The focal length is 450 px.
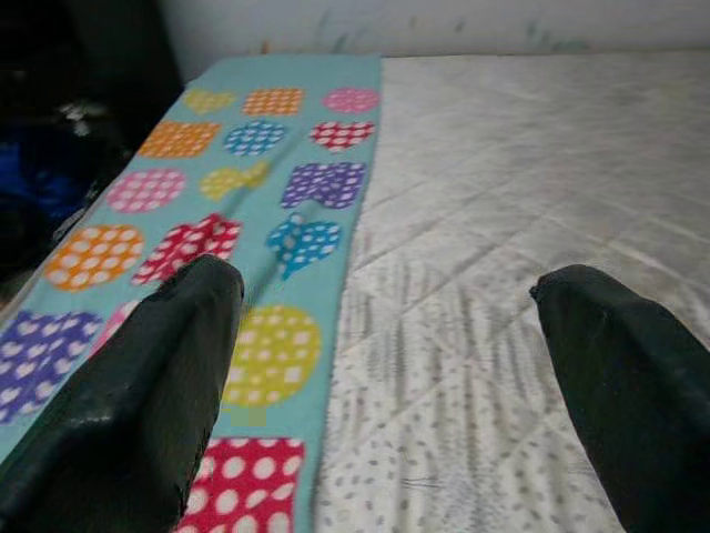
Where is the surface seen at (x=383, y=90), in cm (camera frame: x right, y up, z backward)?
(6.6, 41.9, -108.6)

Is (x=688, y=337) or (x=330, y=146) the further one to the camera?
(x=330, y=146)

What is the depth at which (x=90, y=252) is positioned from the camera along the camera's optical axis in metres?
0.679

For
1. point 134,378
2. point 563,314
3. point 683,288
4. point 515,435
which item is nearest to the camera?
point 134,378

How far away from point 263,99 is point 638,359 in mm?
1112

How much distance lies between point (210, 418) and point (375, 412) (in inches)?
15.92

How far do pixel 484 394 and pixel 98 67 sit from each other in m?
1.036

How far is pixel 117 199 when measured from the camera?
785mm

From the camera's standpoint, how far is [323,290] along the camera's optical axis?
591 mm

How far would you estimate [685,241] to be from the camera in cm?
62.0

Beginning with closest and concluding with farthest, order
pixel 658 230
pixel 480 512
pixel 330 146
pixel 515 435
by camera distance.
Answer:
pixel 480 512 < pixel 515 435 < pixel 658 230 < pixel 330 146

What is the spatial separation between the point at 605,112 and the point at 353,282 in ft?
2.299

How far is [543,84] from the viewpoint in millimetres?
1055

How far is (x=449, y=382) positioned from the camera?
48.5 cm

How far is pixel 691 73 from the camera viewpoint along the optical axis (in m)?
1.041

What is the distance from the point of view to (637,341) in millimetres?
69

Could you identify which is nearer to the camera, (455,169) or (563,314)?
(563,314)

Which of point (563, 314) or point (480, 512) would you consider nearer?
point (563, 314)

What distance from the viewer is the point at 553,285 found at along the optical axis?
0.096 metres

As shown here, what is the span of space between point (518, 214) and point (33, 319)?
27.45 inches

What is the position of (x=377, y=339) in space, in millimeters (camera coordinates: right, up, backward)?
(26, -90, -535)

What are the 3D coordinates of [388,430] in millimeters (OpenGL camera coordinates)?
(33, -167, -449)

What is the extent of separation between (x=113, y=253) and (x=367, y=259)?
1.260ft
